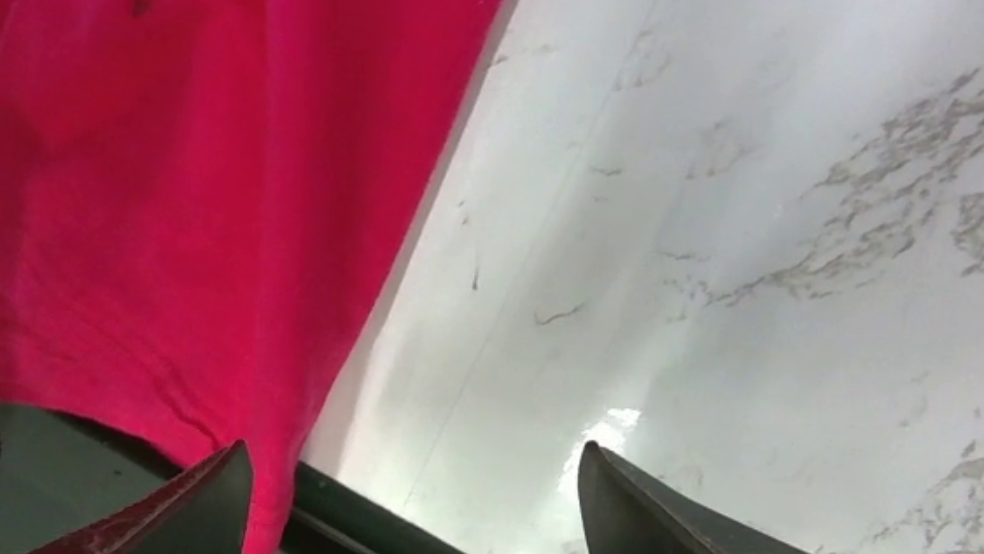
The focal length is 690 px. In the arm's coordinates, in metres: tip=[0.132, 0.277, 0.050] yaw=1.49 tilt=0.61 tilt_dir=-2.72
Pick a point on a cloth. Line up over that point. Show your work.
Cloth: pixel (188, 139)
Where the gripper would land: (461, 395)
Error right in the picture ≈ -0.073 m
Error up in the picture ≈ 0.066 m
Picture right, in the arm's axes = (cos(yaw), sin(yaw)) = (cos(1.49), sin(1.49)) = (0.081, 0.997)
Picture up, in the arm's axes = (-sin(yaw), cos(yaw)) = (-0.997, 0.081)
Move = error right × picture right + error up × picture up = -0.073 × (0.081, 0.997) + 0.066 × (-0.997, 0.081) = (-0.072, -0.067) m
New position = tip + move = (0.132, 0.277) + (-0.072, -0.067) = (0.060, 0.210) m
Distance to move = √((-0.072)² + (-0.067)²) = 0.098 m
Already lined up (within 0.02 m)? 0.098 ≥ 0.02, so no
